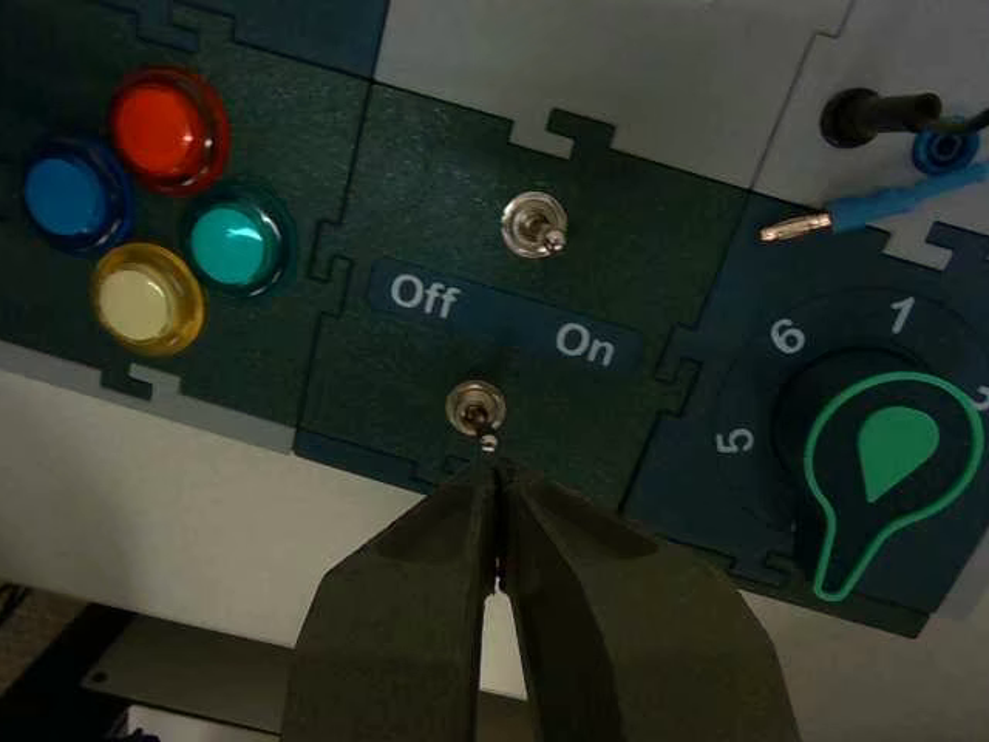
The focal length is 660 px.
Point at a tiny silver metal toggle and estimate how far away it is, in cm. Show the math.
Location: (479, 410)
Opposite edges: (446, 404), (502, 421)
Size in pixels = √((502 − 446)² + (421 − 404)²) = 59 px
Real size ≈ 1.7 cm
Depth = focal length × real size ÷ size in pixels = 660 × 1.7 ÷ 59 = 19.0 cm
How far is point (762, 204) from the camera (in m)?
0.166
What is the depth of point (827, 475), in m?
0.165
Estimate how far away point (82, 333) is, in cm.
19.5
